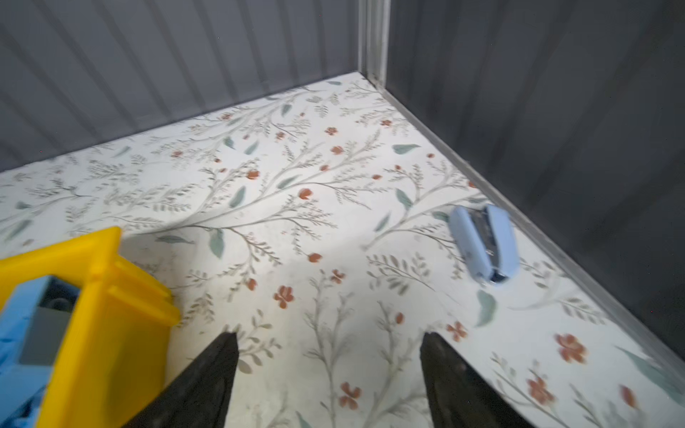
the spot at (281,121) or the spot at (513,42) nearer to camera The spot at (513,42)
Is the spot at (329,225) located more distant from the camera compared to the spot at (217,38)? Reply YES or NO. NO
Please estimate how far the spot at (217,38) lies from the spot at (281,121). Roughly 14.7cm
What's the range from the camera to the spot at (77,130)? Roughly 36.8cm
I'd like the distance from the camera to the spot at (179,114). Roughly 40.3cm
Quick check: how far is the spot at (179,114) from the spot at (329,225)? Roughly 34.5cm
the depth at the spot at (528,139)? Roughly 22.8cm
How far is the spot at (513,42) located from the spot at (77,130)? Roughly 57.7cm
